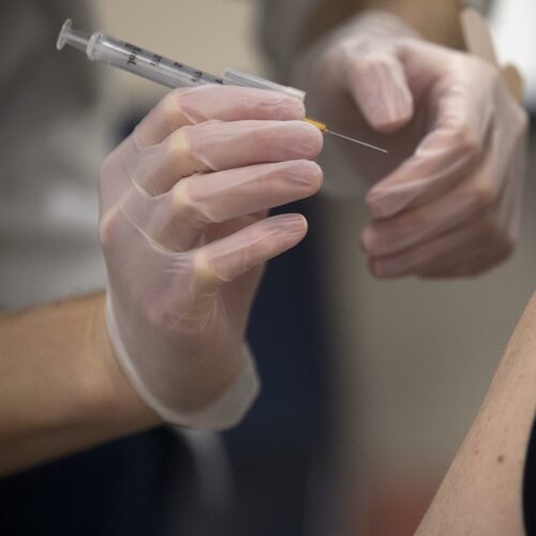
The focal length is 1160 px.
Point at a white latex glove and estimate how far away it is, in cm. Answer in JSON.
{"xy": [199, 240], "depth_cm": 48.9}
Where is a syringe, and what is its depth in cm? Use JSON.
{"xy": [172, 70], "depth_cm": 50.6}
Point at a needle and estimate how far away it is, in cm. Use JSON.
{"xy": [343, 136], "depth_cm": 51.0}
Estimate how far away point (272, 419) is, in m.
0.717
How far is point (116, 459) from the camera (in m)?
0.608
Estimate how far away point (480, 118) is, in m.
0.591
